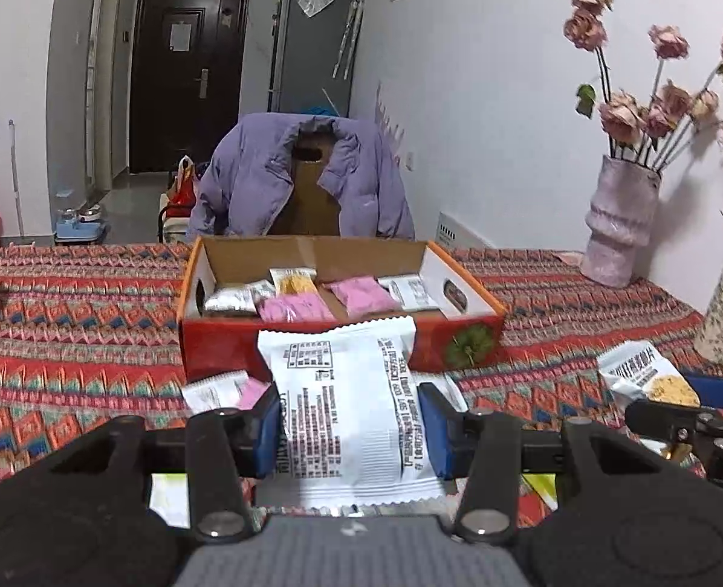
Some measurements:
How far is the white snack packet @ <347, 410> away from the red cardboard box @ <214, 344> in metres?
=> around 0.281 meters
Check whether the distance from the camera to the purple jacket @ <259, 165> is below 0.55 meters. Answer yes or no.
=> no
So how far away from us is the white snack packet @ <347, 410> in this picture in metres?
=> around 0.135 meters
